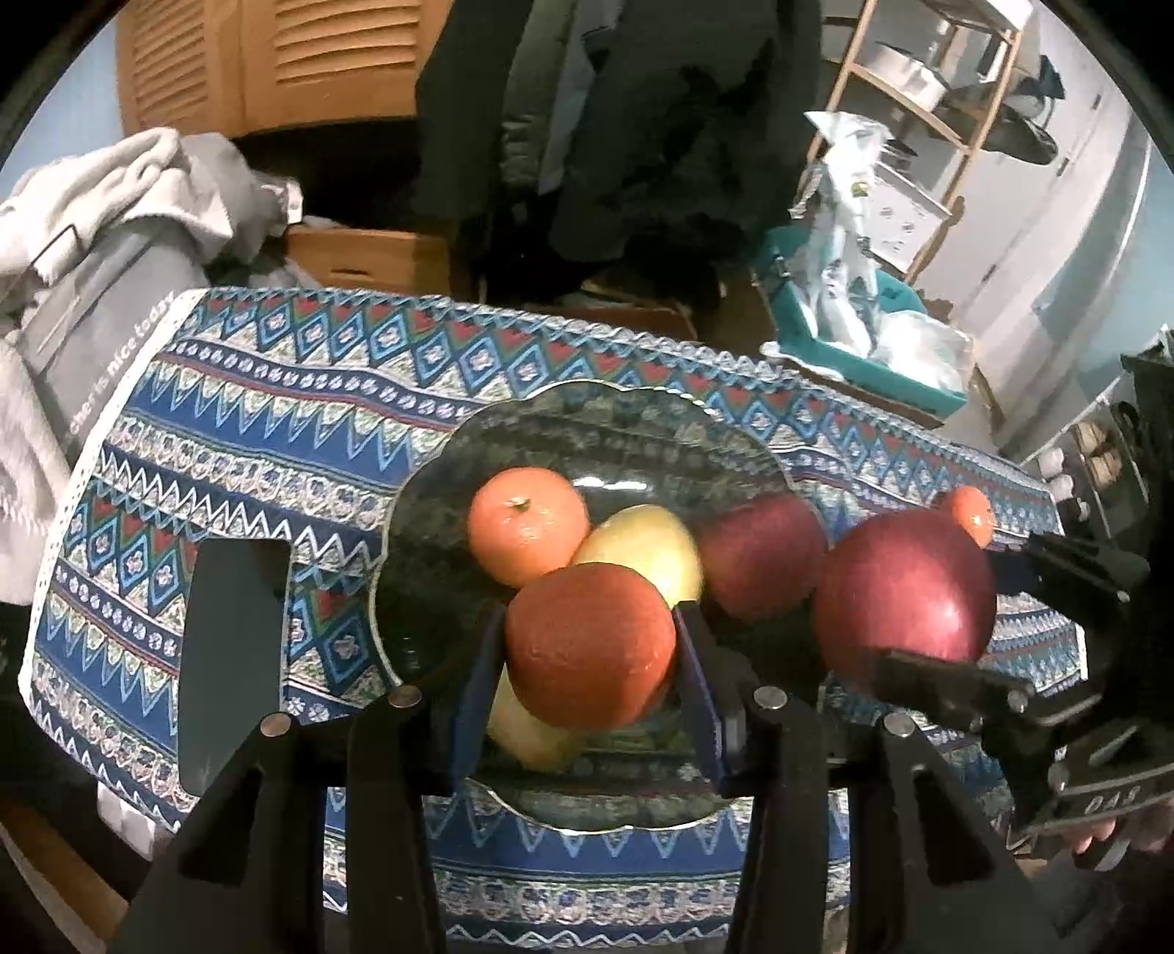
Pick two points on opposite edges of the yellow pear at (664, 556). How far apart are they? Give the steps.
Real size ≈ 5.6 cm
Opposite edges: (597, 526), (702, 573)
Size in pixels = √((702 - 597)² + (573 - 526)²) = 115 px
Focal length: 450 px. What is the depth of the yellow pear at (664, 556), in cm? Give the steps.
Distance = focal length · real size / size in pixels = 450 · 5.6 / 115 = 21.9 cm
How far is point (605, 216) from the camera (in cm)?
42.4
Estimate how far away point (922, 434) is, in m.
0.367
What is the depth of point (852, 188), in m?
0.356
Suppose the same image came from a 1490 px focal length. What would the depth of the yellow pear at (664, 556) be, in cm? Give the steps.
Distance = focal length · real size / size in pixels = 1490 · 5.6 / 115 = 72.6 cm
